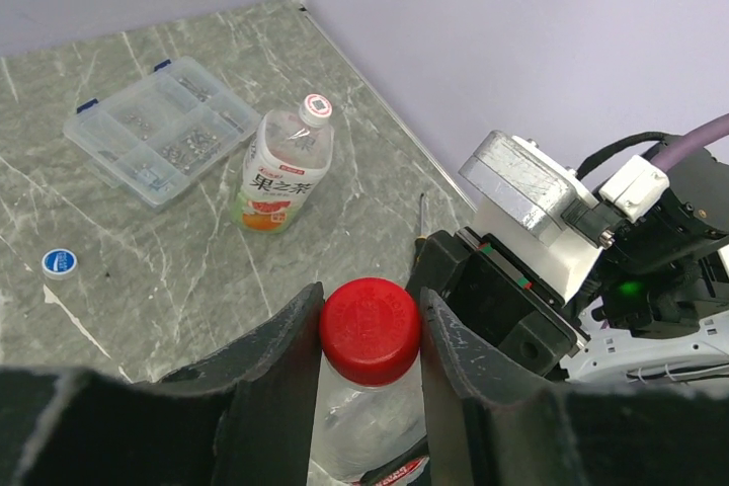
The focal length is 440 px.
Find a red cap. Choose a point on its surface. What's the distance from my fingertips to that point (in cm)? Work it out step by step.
Where the fingertips would meet: at (374, 297), depth ≈ 14.9 cm
Red cap: at (371, 316), depth ≈ 13.1 cm
Ahead = object depth - fingertip depth = 13.1 - 14.9 = -1.8 cm
Right of the fingertips ≈ 0.0 cm
Down from the fingertips ≈ 0.4 cm
Total distance = √(ahead² + right² + down²) = √((-1.8)² + 0.0² + 0.4²) = 1.8 cm
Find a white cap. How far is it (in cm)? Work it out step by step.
Position in the image: (314, 111)
Opposite edges: (308, 125), (323, 96)
Apparent span = √((323 - 308)² + (125 - 96)²) = 33 px
Real span ≈ 3.3 cm
Distance from the camera = focal length × real span / apparent span = 440 × 3.3 / 33 = 44.0 cm
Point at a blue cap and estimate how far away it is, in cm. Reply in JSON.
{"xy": [58, 260], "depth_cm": 45.2}
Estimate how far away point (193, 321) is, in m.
0.508
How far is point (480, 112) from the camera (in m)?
0.790
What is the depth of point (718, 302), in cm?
28.2
